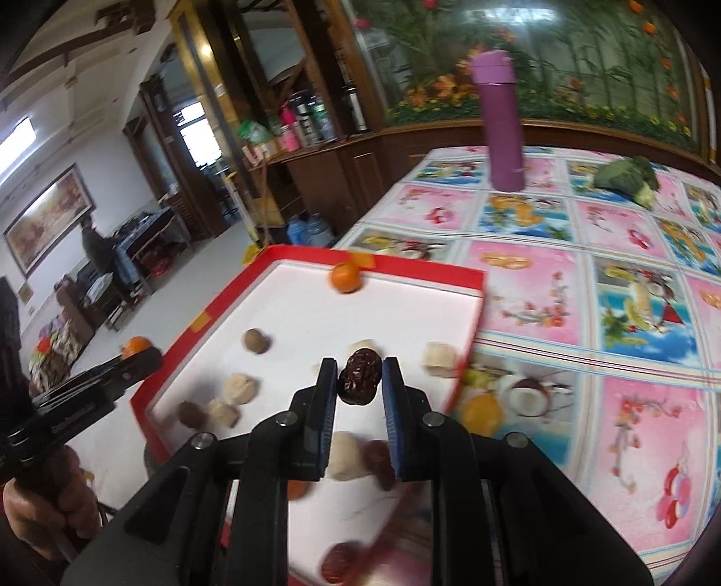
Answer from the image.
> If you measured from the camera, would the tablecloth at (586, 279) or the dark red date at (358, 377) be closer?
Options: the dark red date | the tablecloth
the dark red date
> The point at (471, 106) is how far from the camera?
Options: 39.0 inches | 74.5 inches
39.0 inches
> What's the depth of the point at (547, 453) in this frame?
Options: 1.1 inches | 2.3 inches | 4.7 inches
4.7 inches
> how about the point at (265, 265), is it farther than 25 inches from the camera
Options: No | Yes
No
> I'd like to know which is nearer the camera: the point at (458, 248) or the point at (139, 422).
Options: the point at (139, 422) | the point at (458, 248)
the point at (139, 422)
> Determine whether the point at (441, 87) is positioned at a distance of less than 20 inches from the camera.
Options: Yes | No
No
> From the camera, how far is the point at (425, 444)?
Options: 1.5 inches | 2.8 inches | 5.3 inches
2.8 inches
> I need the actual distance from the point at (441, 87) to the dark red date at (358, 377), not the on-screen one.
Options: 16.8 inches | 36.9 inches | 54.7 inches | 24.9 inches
54.7 inches
